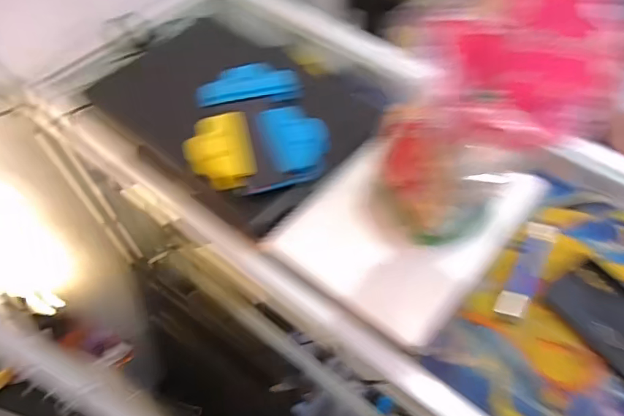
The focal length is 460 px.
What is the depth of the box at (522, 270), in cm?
47.2
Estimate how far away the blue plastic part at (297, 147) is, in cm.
52.4
